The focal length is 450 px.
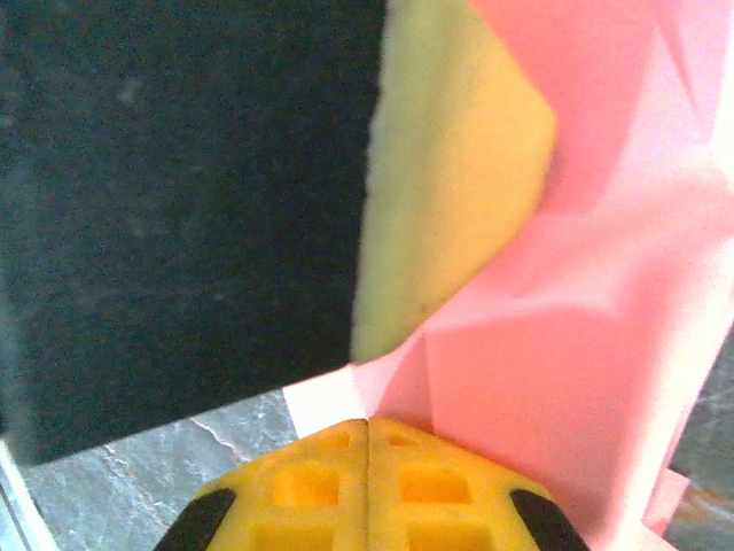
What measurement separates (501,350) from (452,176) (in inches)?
1.72

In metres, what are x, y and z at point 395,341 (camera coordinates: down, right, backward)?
(0.007, 0.002, -0.045)

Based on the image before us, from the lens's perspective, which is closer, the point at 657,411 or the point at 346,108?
the point at 346,108

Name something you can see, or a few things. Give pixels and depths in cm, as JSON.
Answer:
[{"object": "paper", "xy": [574, 344], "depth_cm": 7.0}]

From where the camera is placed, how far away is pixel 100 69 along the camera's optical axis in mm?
31

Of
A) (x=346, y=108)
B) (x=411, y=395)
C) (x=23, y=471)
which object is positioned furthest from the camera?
(x=23, y=471)

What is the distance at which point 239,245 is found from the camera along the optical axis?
37mm

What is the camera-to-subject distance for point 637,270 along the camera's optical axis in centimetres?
6.5

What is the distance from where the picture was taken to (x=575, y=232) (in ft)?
0.226

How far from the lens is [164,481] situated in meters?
0.140

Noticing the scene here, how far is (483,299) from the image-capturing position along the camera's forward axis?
0.079m

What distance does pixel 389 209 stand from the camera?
39 mm

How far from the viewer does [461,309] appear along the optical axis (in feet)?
0.269

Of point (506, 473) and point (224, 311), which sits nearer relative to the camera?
point (224, 311)

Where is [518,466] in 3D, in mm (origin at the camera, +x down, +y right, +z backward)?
(33, 25, -75)

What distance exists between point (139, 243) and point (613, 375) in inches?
2.59

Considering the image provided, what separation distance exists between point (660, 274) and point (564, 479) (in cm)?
3.5
